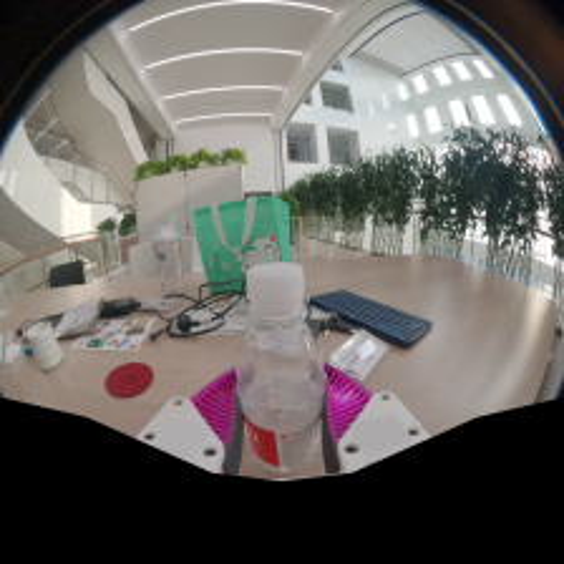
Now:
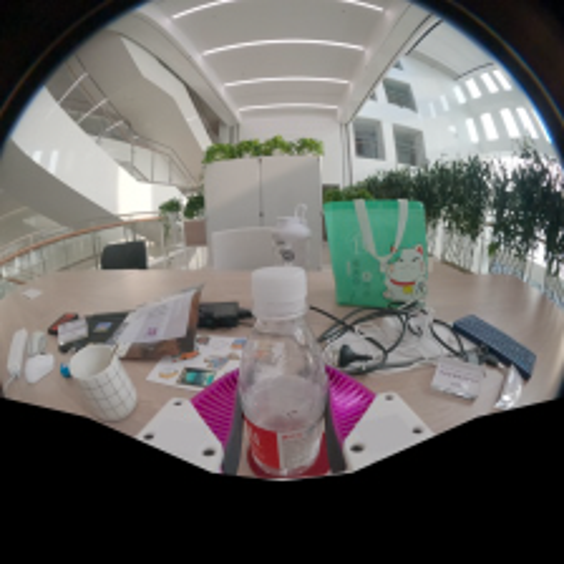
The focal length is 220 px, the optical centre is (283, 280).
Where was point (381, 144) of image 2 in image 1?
[314, 148]
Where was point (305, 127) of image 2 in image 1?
[239, 136]
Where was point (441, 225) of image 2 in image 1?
[368, 219]
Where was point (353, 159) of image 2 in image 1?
[285, 165]
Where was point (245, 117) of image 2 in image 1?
[180, 129]
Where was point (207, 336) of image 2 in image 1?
[110, 320]
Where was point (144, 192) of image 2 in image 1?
[85, 212]
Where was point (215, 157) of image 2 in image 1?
[145, 174]
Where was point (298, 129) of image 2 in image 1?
[231, 139]
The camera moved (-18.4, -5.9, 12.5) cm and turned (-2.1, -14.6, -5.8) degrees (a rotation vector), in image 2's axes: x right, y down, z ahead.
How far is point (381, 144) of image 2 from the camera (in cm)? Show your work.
Same point in image 1: (314, 148)
Lens distortion: too large to triangulate
Estimated depth ≈ 530.3 cm
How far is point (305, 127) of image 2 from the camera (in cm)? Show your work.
Same point in image 1: (239, 136)
Lens distortion: too large to triangulate
Estimated depth ≈ 579.1 cm
